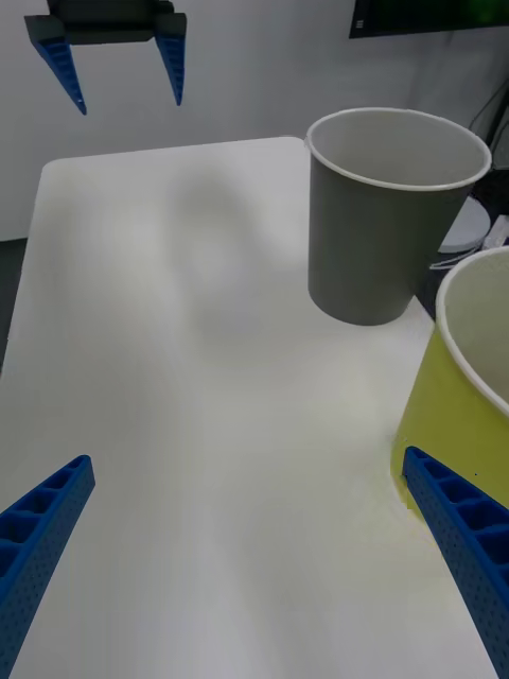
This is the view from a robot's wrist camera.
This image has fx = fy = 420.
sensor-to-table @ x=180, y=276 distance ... 0.674 meters
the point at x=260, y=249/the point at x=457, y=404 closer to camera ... The point at x=457, y=404
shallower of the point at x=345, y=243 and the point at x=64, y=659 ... The point at x=64, y=659
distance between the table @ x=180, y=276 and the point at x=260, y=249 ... 0.149 meters
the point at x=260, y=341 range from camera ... 0.586 meters
